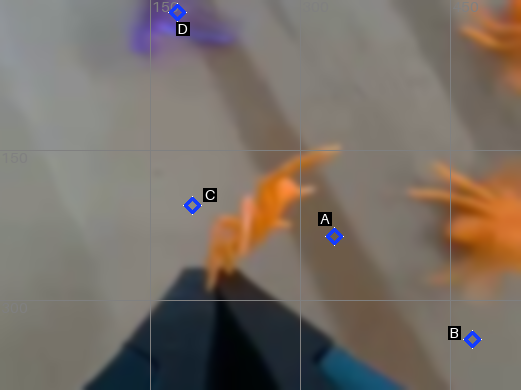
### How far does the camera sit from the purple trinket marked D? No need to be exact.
The purple trinket marked D lies at roughly 14 centimetres from the camera.

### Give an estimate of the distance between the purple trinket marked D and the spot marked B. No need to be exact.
Measured point to point, the purple trinket marked D and the spot marked B are 10 centimetres apart.

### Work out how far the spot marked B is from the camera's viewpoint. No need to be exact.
The estimated depth of the spot marked B from the camera is 14 centimetres.

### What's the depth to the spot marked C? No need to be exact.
The camera's distance to the spot marked C comes out to 14 centimetres.

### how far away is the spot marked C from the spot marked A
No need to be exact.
Going straight from the spot marked A to the spot marked C covers 3 centimetres.

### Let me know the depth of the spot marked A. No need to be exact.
Measured from the camera, the spot marked A is 14 centimetres away.

